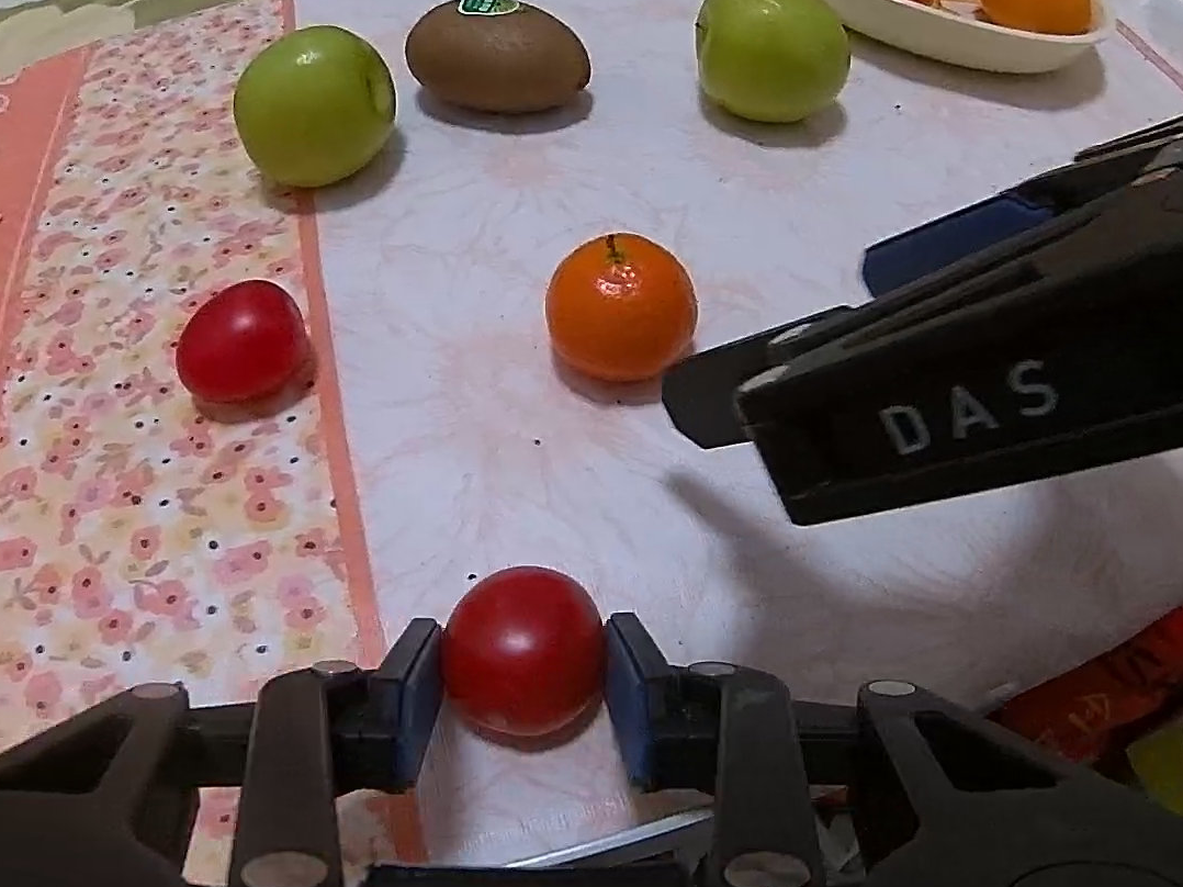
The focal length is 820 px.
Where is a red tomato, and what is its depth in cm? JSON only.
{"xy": [520, 648], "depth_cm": 13.9}
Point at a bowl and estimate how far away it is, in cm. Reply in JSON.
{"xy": [922, 20], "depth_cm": 26.6}
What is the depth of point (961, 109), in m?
0.28
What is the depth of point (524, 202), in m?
0.25
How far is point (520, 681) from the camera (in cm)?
13.8
